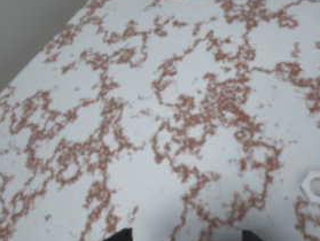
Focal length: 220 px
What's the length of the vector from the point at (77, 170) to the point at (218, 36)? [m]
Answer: 0.255 meters
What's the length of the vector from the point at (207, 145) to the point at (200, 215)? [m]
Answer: 0.072 meters
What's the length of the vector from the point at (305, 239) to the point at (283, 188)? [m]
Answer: 0.043 meters
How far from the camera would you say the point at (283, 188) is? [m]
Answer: 0.179 meters
